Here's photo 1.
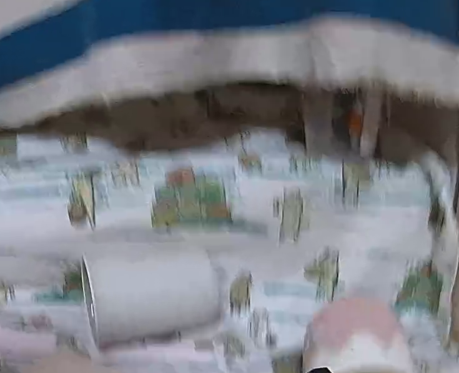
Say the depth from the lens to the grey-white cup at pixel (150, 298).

Close to 29.5cm.

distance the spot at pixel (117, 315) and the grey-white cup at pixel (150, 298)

Around 3.1cm.

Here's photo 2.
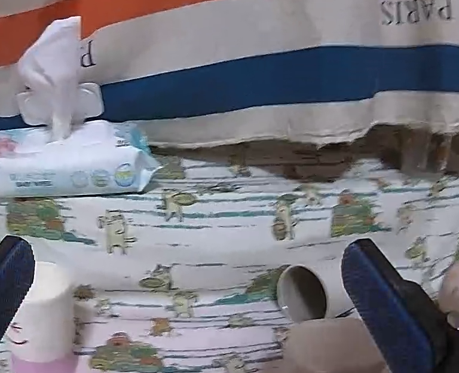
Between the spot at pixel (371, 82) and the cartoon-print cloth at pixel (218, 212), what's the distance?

25.0cm or so.

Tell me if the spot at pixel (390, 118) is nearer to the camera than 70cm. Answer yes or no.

yes

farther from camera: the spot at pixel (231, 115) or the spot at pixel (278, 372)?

That's the spot at pixel (231, 115).

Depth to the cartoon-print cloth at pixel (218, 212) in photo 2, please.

It's about 42.2cm away.

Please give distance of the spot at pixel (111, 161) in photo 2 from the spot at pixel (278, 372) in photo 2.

The distance is about 28.1cm.

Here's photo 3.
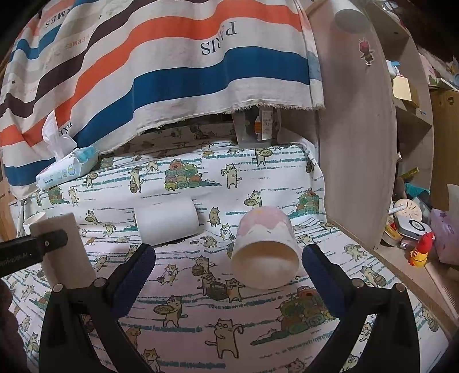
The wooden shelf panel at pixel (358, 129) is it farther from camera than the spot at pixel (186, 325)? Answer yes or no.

yes

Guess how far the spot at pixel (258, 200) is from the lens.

Looks like 37.7cm.

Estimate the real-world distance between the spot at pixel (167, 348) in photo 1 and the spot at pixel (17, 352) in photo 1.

Straight line: 13.8cm.

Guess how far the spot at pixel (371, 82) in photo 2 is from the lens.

Around 42.7cm.

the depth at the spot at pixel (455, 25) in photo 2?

38.6cm, roughly.

